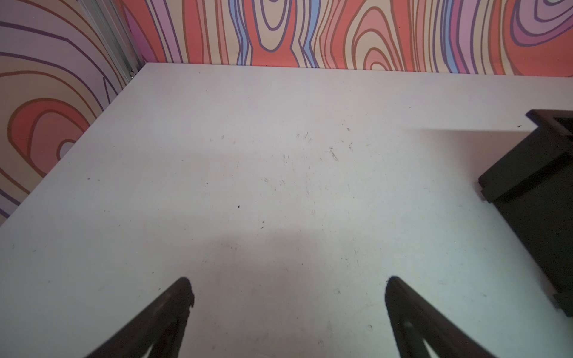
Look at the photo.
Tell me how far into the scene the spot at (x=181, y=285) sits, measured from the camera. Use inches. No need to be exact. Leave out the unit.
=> 3
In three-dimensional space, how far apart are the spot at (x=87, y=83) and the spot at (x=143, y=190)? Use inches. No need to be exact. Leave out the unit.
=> 10
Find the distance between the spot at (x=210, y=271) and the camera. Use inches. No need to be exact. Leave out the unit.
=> 6
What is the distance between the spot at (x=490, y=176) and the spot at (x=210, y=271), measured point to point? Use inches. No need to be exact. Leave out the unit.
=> 11
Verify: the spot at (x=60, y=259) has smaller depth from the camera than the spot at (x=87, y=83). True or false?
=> True
